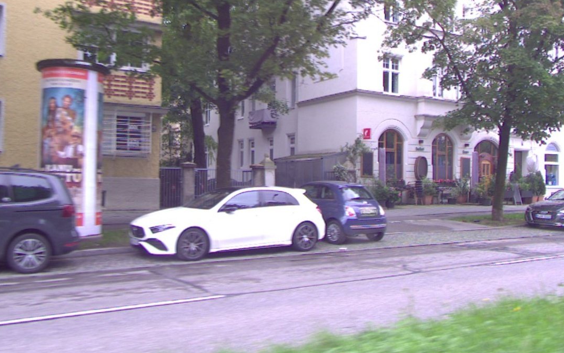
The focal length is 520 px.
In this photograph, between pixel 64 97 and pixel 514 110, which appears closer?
pixel 64 97

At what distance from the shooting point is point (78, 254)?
9.81 m

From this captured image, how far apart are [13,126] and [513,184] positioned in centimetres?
2480

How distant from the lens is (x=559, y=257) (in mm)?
10151

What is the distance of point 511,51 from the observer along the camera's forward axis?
1631cm

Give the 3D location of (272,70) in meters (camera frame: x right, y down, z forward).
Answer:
(-0.25, -2.50, 12.67)

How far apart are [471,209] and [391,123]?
22.7 feet

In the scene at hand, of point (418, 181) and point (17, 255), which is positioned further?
point (418, 181)

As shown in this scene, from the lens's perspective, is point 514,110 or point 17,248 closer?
point 17,248

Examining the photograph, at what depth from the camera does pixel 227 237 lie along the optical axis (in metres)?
10.5

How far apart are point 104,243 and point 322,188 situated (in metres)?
5.56

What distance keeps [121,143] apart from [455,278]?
14.3 m

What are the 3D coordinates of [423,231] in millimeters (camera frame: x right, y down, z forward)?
(4020, 1500, 14992)

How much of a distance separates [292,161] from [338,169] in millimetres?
3009

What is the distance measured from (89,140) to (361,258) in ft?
21.0

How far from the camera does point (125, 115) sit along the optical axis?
62.0 ft

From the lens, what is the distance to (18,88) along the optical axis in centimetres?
1703

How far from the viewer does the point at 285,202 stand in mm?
11483

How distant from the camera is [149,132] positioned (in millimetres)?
19545

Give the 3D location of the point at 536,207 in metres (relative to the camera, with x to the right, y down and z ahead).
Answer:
(8.61, 1.01, 18.10)

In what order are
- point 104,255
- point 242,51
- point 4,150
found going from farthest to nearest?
1. point 4,150
2. point 242,51
3. point 104,255

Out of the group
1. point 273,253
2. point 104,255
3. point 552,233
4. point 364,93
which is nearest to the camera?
point 104,255

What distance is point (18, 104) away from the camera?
55.9 ft
